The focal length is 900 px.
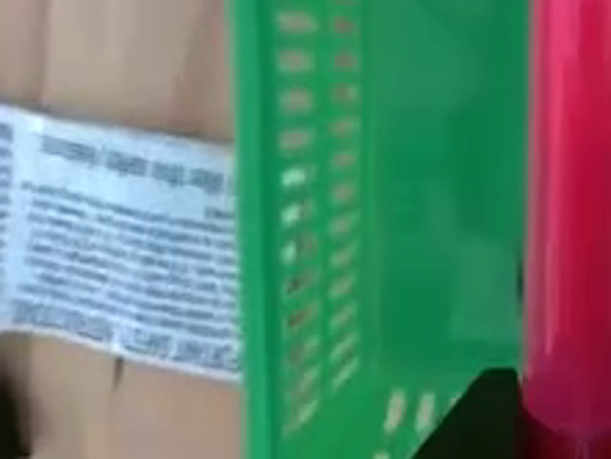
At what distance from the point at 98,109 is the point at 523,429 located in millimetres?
163

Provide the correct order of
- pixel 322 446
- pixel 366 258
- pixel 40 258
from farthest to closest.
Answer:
pixel 40 258
pixel 366 258
pixel 322 446

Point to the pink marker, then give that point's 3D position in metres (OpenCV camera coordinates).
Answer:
(579, 255), at (0.027, 0.003, 0.086)

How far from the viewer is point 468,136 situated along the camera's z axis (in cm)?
20.3

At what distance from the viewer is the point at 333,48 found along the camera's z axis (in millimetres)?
189

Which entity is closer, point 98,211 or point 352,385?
point 352,385

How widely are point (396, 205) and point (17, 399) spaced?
0.111 metres

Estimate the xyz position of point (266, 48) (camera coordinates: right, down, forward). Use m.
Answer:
(-0.006, -0.031, 0.159)

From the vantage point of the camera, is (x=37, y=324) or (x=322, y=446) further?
(x=37, y=324)

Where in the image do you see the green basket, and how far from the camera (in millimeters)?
(308,172), 181 millimeters

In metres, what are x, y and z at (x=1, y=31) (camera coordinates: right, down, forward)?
(-0.068, -0.046, 0.228)

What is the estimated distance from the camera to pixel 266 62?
16.0 centimetres

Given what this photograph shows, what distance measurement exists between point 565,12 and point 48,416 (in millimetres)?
197

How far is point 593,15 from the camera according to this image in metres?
0.082

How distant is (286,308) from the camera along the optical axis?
174mm

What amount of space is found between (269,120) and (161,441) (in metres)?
0.110

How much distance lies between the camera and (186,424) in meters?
0.237

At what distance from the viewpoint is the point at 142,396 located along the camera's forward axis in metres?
0.238

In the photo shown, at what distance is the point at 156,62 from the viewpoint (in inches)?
8.67
